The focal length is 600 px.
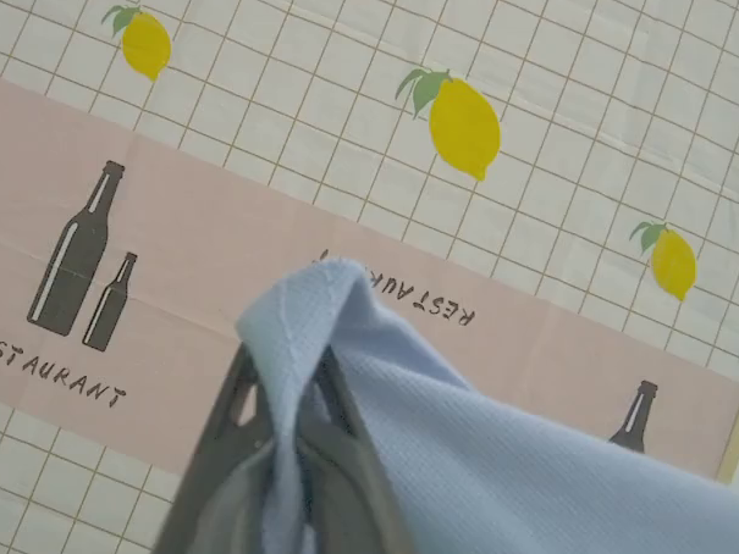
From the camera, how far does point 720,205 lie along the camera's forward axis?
2.528ft

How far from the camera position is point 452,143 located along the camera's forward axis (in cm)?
70.3

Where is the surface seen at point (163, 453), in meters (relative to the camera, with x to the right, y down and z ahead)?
(-0.209, 0.180, 0.578)

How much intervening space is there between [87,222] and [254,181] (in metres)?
0.184

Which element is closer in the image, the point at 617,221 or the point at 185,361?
the point at 185,361

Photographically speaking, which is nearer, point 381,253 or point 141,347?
point 141,347

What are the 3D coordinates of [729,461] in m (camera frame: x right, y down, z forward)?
(0.416, 0.217, 0.758)

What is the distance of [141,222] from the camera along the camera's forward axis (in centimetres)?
60.4

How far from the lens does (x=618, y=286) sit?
0.738 m

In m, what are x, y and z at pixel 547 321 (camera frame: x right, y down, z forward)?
(0.197, 0.051, 0.716)

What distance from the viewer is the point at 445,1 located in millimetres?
713

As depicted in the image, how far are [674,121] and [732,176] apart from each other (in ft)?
0.310

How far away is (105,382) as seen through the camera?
57.5cm

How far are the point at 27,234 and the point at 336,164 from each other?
34.0 cm

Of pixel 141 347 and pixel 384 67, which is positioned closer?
pixel 141 347

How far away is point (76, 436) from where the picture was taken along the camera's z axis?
564mm

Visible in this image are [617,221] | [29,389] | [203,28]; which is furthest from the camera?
[617,221]

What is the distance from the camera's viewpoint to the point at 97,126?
60.5cm

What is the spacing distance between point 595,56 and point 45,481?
76.9 cm

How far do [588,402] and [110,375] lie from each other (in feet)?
1.737

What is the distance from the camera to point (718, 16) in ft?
2.586

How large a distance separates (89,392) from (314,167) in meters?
0.340

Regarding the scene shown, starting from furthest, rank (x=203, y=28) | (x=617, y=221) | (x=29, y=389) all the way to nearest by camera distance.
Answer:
1. (x=617, y=221)
2. (x=203, y=28)
3. (x=29, y=389)
